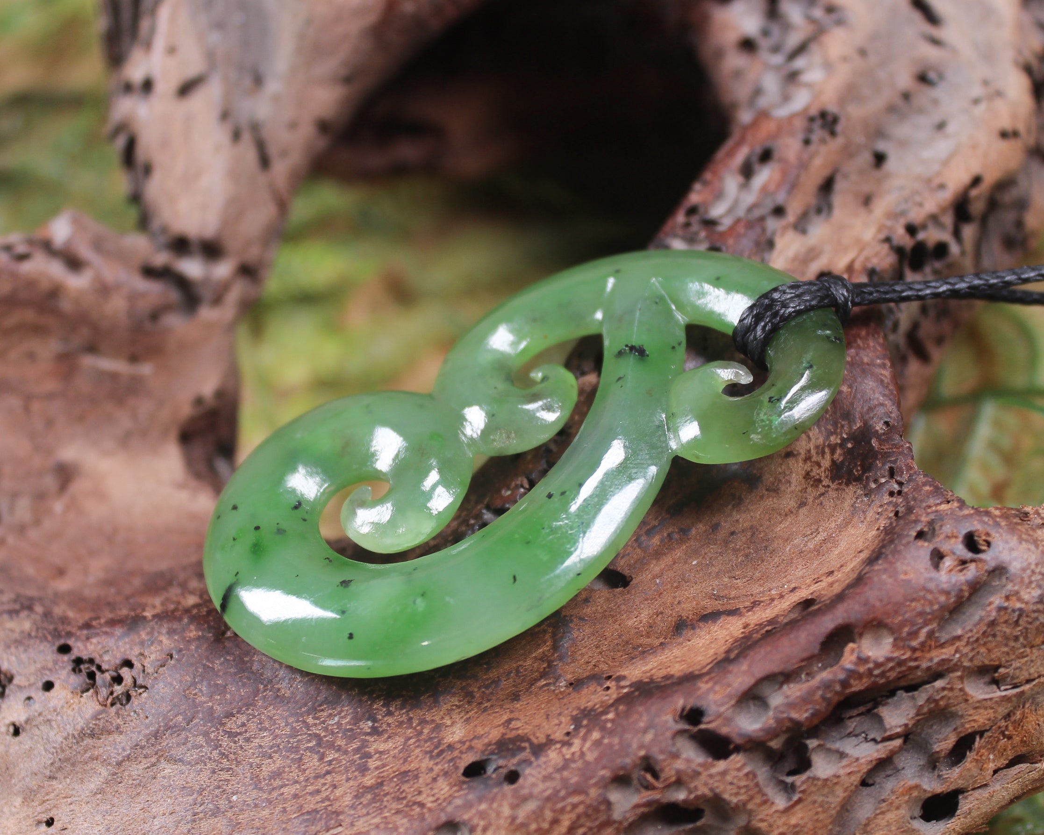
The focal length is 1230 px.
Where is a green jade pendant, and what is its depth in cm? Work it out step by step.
Location: (501, 417)
Edges: (225, 616), (830, 313)
Span in pixels = sqrt((830 - 225)^2 + (616 - 313)^2) = 677 px
True span ≈ 5.0 cm
Depth = focal length * true span / span in pixels = 1230 * 5.0 / 677 = 9.1 cm
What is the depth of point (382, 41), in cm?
12.6
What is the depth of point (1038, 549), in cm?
8.3
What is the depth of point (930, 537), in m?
0.09
